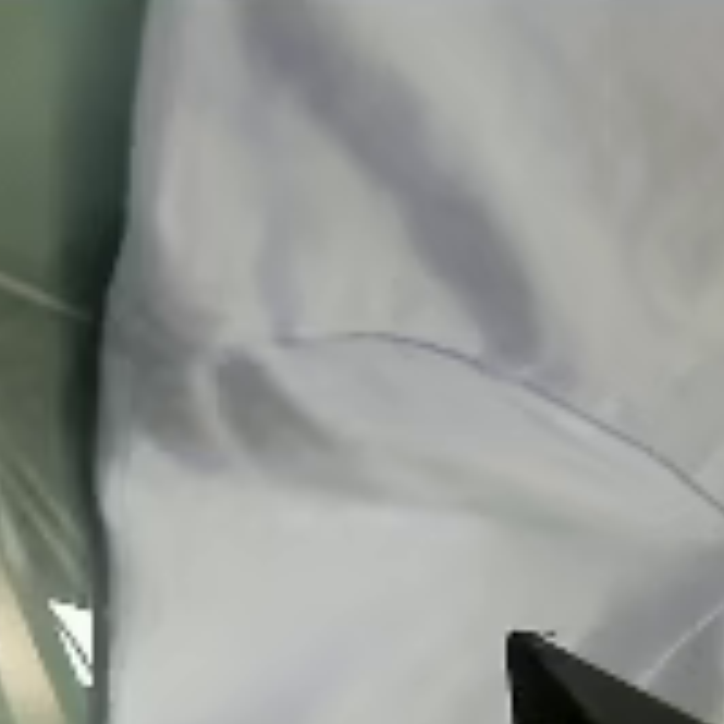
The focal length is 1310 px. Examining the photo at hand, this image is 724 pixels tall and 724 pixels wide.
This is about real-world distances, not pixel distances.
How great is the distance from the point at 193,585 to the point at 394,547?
0.144 feet

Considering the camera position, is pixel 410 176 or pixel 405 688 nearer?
pixel 410 176

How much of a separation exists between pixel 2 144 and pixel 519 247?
96 mm

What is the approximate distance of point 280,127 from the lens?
0.588 ft

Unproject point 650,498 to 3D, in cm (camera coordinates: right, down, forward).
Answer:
(6.2, 3.0, 28.7)

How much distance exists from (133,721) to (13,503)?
60 mm

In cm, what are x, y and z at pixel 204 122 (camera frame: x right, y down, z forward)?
(-2.0, -3.1, 17.1)

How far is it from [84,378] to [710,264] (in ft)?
0.434

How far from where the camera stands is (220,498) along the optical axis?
206 mm

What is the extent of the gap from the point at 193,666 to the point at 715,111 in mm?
132

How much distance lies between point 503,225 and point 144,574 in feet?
0.264

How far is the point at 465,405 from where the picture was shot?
23.1 cm

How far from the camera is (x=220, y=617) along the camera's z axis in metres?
0.221

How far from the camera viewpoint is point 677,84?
8.85 inches

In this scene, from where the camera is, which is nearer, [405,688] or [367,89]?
[367,89]

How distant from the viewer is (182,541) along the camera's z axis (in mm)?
206

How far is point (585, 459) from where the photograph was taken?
263 millimetres

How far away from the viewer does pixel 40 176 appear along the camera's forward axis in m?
0.158

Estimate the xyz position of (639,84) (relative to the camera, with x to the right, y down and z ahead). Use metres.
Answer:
(0.044, -0.045, 0.219)

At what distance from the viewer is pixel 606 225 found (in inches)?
9.15
